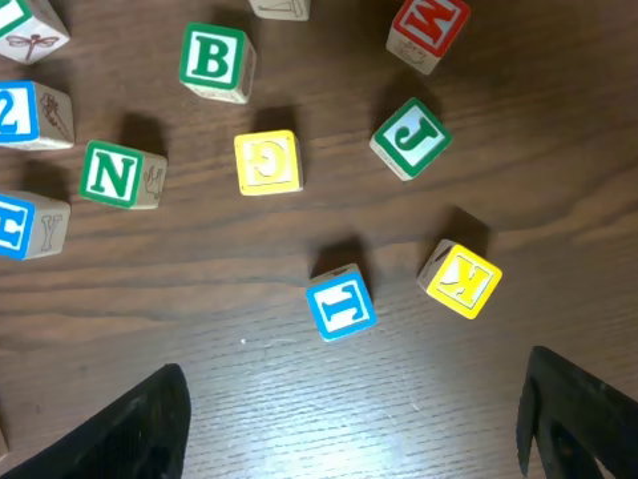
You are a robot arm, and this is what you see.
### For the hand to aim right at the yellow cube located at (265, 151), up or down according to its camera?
Up, in its own frame.

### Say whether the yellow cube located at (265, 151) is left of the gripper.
yes

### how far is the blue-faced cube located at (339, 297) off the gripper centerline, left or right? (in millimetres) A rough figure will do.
Should be 4 mm left.

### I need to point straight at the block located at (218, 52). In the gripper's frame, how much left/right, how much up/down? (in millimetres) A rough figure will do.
Aligning the claw with the block located at (218, 52) in the tool frame takes 64 mm left and 66 mm up.

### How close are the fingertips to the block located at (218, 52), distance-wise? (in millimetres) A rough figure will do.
About 184 mm straight-line.

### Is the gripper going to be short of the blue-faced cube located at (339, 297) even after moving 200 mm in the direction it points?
no

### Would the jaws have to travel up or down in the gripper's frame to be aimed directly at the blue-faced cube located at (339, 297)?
In gripper coordinates, the vertical direction toward the blue-faced cube located at (339, 297) is down.

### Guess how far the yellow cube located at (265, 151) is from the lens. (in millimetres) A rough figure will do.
The camera is 217 mm from the yellow cube located at (265, 151).

